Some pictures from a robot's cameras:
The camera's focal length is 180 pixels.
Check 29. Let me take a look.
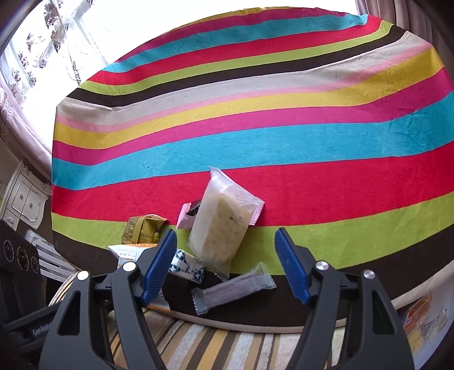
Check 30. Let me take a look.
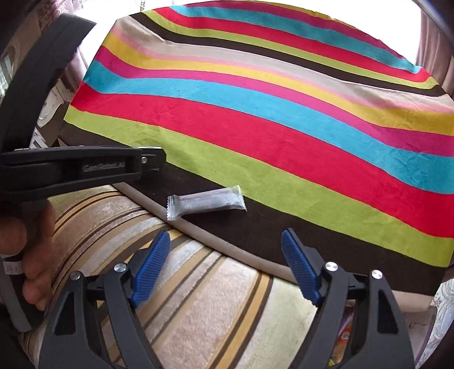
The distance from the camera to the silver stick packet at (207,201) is 15 cm.
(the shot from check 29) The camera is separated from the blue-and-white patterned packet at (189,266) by 13 cm.
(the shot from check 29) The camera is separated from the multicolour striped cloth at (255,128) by 23 cm.
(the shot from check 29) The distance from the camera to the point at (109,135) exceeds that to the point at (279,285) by 22 cm.
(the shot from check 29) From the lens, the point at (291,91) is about 26 cm away.
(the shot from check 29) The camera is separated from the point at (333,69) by 23 cm.
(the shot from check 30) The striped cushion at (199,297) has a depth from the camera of 9 cm.
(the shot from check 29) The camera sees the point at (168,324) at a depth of 12 cm.
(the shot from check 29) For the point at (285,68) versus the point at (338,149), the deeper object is the point at (285,68).
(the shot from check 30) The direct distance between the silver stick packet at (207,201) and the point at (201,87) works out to 22 cm.
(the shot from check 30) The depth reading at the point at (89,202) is 13 cm.
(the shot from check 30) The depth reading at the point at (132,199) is 17 cm.
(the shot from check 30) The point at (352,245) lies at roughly 13 cm from the camera.
